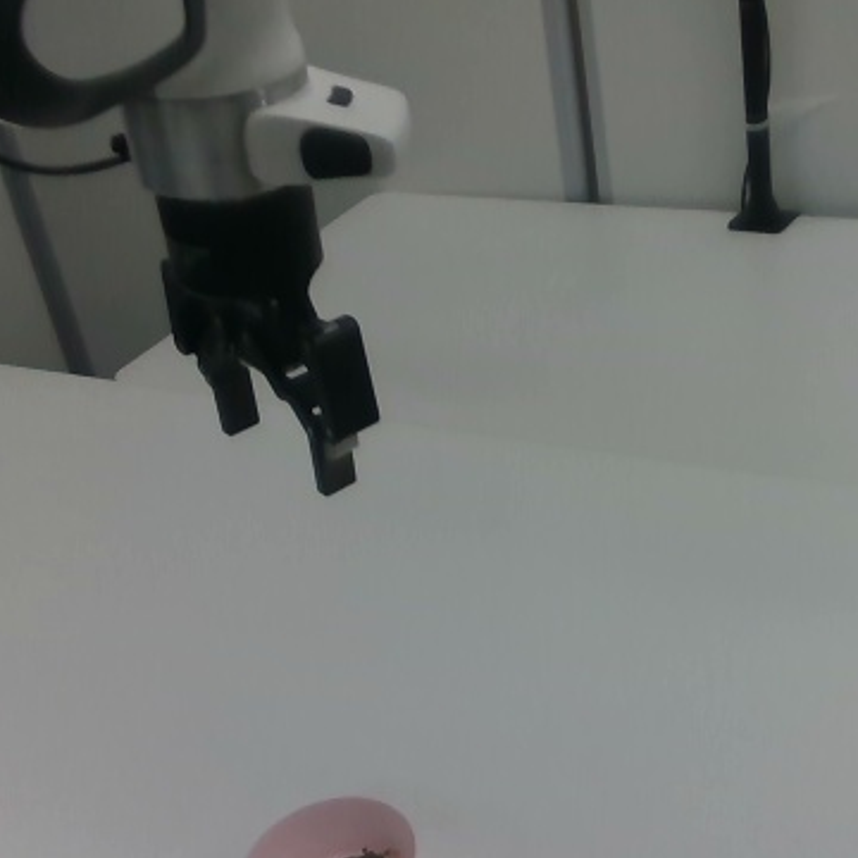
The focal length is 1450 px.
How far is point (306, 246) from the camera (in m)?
0.712
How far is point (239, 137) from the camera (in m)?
0.653
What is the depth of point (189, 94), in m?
0.640
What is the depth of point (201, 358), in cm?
79.7
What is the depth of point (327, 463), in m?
0.756
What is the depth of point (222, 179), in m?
0.662
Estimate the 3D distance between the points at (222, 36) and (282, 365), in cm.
17.0
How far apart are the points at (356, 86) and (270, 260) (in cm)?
9.3
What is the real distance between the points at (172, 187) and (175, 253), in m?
0.046
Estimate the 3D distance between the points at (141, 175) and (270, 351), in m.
0.106
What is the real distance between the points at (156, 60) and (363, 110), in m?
0.107
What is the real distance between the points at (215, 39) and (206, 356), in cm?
19.8
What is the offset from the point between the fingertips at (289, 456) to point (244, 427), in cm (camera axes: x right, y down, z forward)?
-3.1, -1.7, 2.6
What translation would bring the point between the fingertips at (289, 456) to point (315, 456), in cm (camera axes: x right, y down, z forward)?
2.3, 0.2, -4.9
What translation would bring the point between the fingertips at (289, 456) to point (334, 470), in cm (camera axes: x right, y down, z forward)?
3.2, 1.0, -4.8
